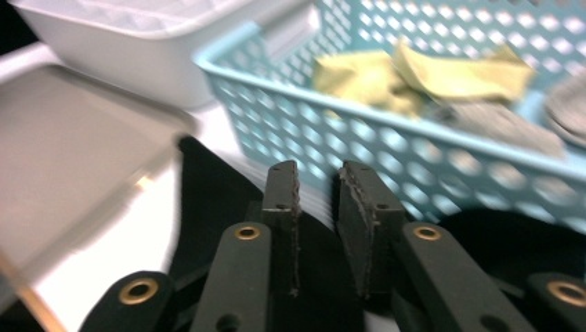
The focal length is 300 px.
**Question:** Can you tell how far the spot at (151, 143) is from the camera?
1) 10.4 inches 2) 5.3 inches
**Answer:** 1)

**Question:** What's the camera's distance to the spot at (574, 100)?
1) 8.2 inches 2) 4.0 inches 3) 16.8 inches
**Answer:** 1)

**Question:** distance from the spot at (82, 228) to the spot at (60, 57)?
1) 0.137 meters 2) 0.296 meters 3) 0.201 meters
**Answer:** 2)

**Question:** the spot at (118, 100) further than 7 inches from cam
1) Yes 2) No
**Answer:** 1)

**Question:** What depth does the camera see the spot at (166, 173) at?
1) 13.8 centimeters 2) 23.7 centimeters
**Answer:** 2)

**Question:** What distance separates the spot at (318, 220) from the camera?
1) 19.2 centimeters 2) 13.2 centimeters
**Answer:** 1)

